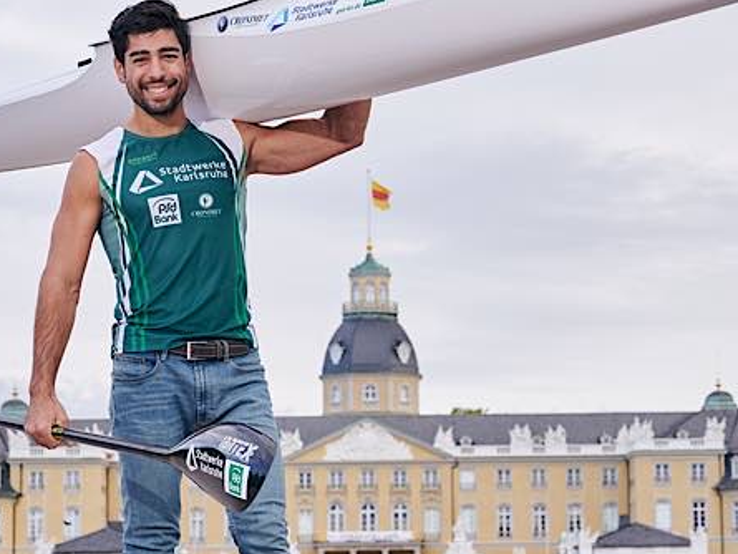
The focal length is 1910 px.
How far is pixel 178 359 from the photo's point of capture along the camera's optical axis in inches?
243

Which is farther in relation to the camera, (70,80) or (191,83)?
(70,80)

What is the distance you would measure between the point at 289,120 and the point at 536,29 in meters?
1.07

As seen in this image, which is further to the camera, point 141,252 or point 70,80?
point 70,80

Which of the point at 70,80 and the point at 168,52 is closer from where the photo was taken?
the point at 168,52

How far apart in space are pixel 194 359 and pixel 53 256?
24.5 inches

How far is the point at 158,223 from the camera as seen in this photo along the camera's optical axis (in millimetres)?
6203

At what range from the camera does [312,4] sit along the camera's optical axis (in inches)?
295

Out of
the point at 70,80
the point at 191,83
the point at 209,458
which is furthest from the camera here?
the point at 70,80

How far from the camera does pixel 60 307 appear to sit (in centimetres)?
632

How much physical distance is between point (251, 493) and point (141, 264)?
34.2 inches

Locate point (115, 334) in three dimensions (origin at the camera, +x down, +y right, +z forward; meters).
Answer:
(0.19, -0.84, 6.34)

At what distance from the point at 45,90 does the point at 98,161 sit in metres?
2.06

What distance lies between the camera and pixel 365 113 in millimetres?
7178

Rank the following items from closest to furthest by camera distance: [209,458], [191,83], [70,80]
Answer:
[209,458] → [191,83] → [70,80]

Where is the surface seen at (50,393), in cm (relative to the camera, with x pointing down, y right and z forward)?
(38, -105, 628)

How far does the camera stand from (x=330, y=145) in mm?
6819

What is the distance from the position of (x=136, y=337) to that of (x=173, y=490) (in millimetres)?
510

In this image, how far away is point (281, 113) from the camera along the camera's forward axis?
23.4ft

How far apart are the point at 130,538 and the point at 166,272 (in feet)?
2.87

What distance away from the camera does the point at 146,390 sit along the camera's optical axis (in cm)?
618

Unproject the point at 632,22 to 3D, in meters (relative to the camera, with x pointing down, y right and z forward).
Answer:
(-0.97, 1.01, 7.31)

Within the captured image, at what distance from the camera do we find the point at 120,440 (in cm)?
595
